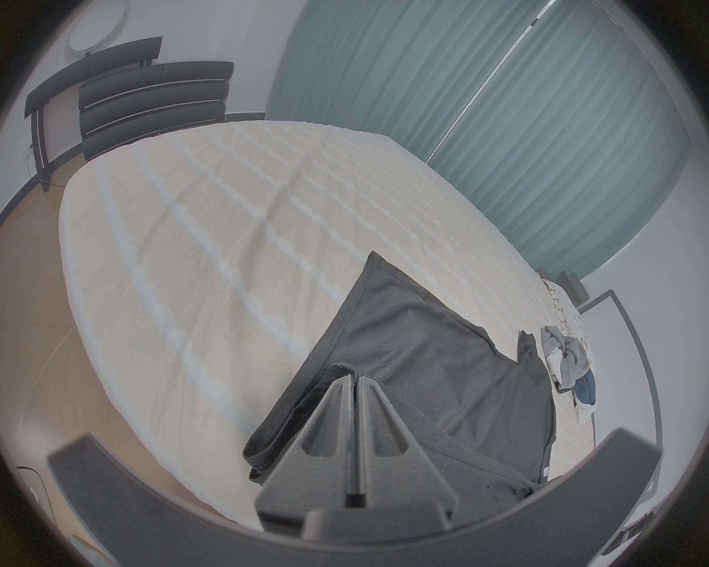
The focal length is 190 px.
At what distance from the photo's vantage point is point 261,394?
0.427ft

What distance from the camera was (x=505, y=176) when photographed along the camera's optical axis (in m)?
1.004

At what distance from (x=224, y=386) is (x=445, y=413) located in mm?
224

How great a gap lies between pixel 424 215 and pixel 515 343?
38.8 centimetres

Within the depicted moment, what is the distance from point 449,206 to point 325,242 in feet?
2.056

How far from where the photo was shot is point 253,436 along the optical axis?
107mm

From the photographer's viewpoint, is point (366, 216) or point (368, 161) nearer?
point (366, 216)

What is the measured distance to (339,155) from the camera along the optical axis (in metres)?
0.458

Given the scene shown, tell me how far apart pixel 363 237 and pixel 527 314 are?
620 mm

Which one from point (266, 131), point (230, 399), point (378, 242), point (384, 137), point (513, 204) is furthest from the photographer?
point (513, 204)

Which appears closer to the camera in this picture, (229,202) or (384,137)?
(229,202)

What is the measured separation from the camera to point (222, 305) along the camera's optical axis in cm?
15.0

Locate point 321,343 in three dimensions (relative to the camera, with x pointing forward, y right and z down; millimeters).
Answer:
(176, -30, 57)

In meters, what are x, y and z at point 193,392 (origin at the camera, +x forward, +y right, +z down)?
(0.106, -0.120, 0.081)

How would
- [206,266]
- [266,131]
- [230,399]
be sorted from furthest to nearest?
[266,131] → [206,266] → [230,399]

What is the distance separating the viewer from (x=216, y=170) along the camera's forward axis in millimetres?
236

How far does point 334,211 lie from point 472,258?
1.293 feet

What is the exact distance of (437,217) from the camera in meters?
0.501

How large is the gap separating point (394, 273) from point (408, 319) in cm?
6.8

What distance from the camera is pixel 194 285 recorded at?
146mm

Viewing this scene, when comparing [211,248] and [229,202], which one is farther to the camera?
[229,202]

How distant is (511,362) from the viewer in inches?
11.76

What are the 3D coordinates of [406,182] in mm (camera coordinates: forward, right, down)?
(563, 170, -325)
